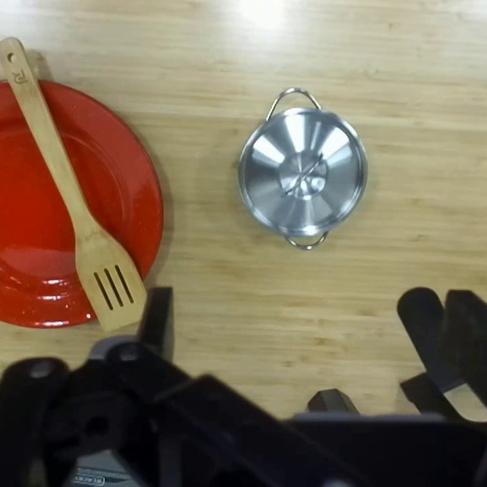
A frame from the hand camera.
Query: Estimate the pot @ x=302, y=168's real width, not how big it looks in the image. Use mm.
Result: ~121 millimetres
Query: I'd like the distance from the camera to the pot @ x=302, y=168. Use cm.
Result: ~46.7 centimetres
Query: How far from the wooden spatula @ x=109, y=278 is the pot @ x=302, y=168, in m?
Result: ~0.227 metres
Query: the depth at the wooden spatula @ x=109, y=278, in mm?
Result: ~520 millimetres
